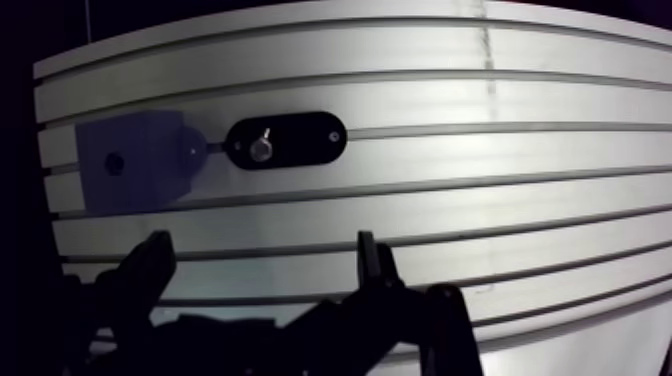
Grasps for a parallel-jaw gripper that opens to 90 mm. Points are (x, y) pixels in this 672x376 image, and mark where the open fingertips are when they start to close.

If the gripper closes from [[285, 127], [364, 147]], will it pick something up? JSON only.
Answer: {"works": false, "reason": "finger_hits_object"}

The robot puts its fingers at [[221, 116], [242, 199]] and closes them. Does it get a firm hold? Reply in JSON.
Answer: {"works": false, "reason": "slips"}

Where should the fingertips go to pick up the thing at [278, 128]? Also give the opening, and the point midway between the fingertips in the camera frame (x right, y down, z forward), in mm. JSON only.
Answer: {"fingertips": [[296, 99], [315, 176]], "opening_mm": 69, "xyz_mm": [-22, -52, 327]}

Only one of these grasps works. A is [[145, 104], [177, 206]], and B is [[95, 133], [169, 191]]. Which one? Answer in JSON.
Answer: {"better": "A", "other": "too_narrow"}

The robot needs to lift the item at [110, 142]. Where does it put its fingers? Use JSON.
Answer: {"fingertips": [[137, 106], [150, 211]]}

